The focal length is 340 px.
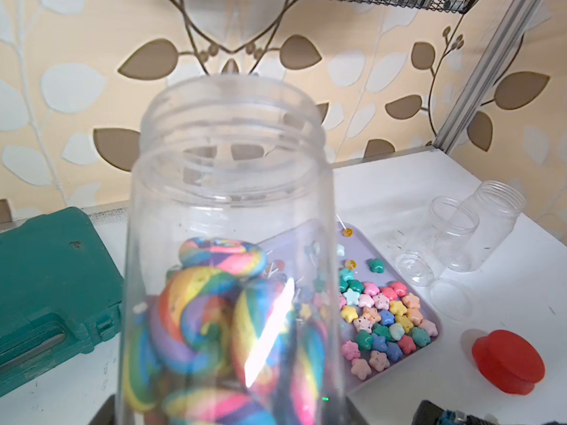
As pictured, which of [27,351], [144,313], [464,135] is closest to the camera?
[144,313]

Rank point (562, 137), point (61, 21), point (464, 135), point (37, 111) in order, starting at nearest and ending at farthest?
point (61, 21) → point (37, 111) → point (562, 137) → point (464, 135)

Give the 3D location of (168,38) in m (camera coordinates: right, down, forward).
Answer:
(-0.159, -0.221, 0.450)

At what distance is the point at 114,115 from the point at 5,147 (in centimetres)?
15.2

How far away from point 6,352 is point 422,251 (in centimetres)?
60.4

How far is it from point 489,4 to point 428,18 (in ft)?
0.484

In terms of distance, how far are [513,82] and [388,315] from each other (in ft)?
1.982

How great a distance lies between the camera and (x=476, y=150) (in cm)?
89.5

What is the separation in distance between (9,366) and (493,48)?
3.233 feet

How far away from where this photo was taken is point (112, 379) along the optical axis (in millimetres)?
352

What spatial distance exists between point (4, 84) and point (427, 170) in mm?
790

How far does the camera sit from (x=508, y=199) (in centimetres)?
54.5

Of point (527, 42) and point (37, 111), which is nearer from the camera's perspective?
point (37, 111)

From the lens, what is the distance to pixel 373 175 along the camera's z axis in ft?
2.477

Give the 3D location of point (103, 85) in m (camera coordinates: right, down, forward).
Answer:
(-0.248, -0.164, 0.440)

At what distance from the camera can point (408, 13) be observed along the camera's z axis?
0.644m

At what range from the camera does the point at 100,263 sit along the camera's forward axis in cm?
39.0

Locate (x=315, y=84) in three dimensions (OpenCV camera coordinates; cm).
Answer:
(5.1, -21.4, 63.3)

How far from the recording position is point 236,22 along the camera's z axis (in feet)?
1.604

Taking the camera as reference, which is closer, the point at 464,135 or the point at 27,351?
the point at 27,351

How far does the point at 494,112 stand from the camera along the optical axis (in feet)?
2.793

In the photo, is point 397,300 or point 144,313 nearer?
point 144,313

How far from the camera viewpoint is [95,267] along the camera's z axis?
384mm
